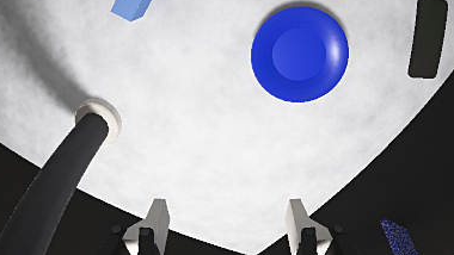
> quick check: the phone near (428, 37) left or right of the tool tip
Right, I think.
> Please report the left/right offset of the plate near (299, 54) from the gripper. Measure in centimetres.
Around 10.2 cm to the right.
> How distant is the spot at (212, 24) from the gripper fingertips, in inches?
Around 10.6 in to the spot at (212, 24).
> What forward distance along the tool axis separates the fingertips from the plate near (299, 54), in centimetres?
Estimated 25.7 cm.
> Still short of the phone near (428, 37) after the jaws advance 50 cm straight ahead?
No
